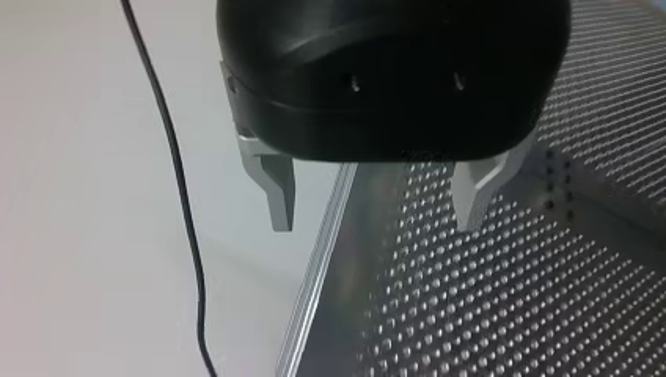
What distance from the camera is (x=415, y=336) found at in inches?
17.36

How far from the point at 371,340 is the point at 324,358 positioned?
0.05m

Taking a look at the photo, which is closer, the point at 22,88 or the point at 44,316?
the point at 44,316

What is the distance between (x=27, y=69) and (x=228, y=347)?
31.6 centimetres

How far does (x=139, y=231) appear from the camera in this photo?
15.93 inches

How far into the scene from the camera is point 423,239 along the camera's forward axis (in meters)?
0.50

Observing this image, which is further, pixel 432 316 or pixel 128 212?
pixel 432 316

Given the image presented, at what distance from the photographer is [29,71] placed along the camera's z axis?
44.0 centimetres

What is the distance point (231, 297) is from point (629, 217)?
559mm

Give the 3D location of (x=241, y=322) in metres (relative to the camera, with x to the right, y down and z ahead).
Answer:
(-0.081, 0.099, 0.397)

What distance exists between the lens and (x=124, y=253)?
1.290 feet

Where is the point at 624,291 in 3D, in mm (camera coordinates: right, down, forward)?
(349, 108, 585)

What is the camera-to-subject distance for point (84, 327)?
0.36 metres

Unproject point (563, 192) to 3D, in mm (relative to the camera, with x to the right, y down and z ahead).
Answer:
(296, -14, 631)

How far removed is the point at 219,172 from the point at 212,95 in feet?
0.31

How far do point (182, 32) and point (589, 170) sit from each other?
0.57 m

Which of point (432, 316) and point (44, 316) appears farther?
point (432, 316)

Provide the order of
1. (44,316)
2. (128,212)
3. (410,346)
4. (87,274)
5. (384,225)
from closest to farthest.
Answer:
(44,316) → (87,274) → (128,212) → (410,346) → (384,225)

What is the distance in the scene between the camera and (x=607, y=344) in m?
0.53

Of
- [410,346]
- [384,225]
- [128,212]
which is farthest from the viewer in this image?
[384,225]

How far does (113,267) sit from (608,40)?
946 mm

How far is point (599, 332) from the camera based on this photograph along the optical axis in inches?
21.07

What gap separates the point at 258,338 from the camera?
1.299 feet
